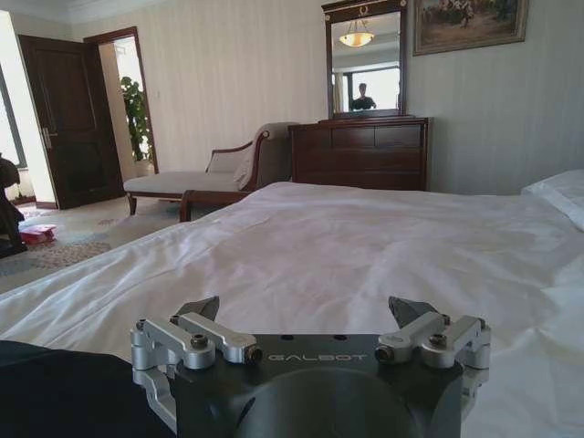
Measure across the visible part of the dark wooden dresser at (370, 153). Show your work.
Actual size ~ 111.6 cm
Edge pixels: (293, 153), (427, 153)
Size in the image = 427 - 293 = 134 px
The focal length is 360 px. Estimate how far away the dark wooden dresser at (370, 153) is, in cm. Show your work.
Distance = focal length * actual size / size in the image = 360 * 111.6 / 134 = 299.8 cm
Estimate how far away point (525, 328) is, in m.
0.49
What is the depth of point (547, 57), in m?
2.61
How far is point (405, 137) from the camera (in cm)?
274.4
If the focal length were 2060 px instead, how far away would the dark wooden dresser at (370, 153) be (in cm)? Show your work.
Distance = focal length * actual size / size in the image = 2060 * 111.6 / 134 = 1715.6 cm
